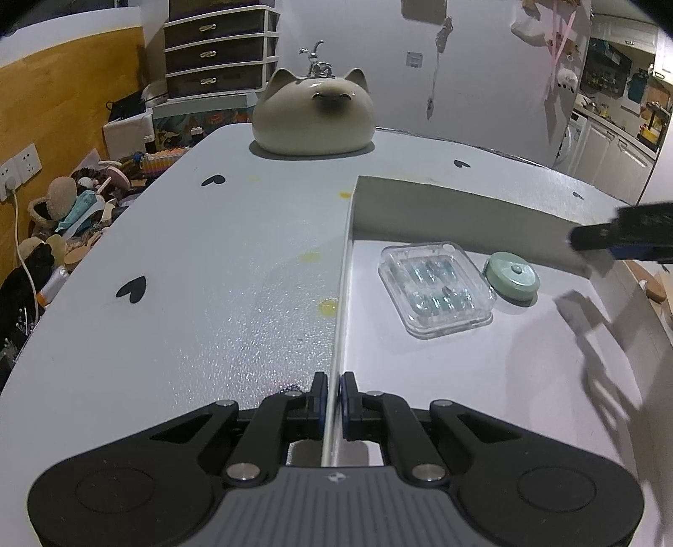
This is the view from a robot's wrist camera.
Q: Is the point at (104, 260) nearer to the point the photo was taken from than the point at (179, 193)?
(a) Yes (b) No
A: a
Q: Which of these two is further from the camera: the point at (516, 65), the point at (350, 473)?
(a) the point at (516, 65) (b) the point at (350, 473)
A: a
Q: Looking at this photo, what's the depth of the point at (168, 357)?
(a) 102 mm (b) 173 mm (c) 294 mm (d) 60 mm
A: b
